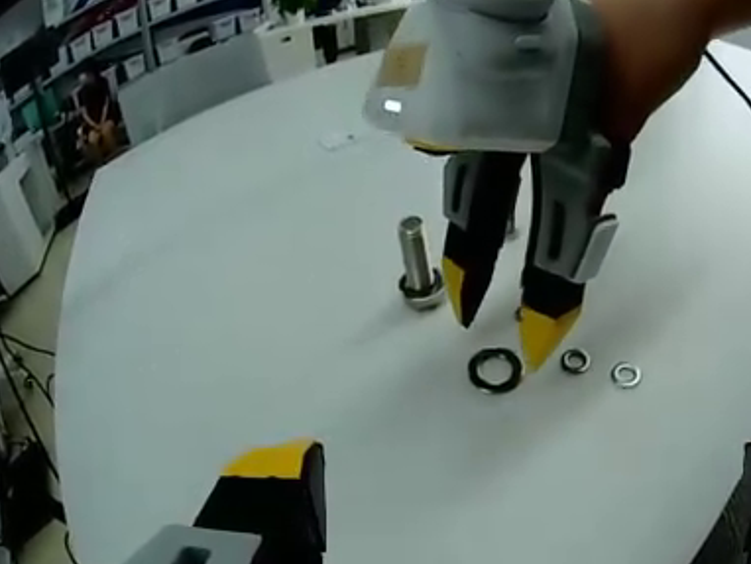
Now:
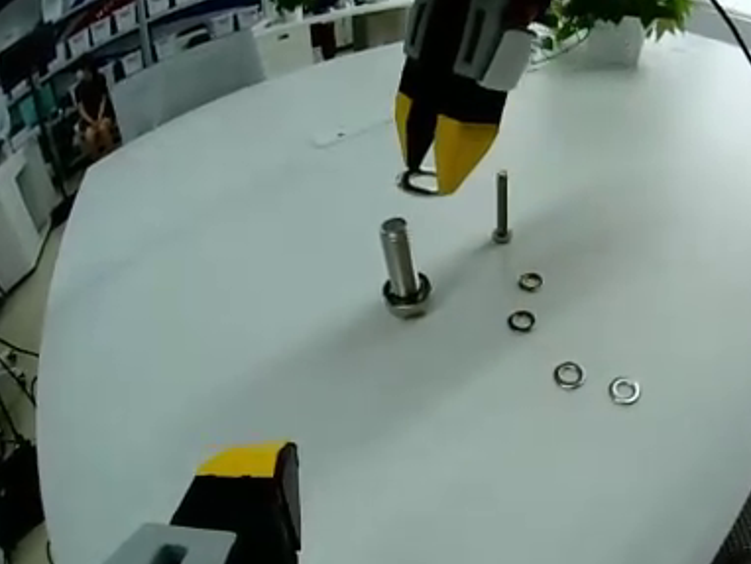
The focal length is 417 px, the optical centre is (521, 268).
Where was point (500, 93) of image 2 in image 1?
moved
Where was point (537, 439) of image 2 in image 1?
[545, 420]
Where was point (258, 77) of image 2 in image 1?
[263, 80]
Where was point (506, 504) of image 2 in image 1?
[517, 480]
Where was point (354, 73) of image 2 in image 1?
[359, 77]
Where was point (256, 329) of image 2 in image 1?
[275, 323]
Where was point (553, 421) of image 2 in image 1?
[560, 404]
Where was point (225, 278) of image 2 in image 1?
[242, 275]
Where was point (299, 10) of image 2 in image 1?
[302, 13]
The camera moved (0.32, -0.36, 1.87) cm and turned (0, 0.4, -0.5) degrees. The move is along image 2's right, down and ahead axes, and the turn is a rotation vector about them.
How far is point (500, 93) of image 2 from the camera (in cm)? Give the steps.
Match in image 1: it moved, so can't triangulate
Depth by eye ≈ 19.2 cm
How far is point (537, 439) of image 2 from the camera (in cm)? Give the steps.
Match in image 1: (545, 420)
Lens distortion: too large to triangulate
Depth by eye ≈ 21.6 cm
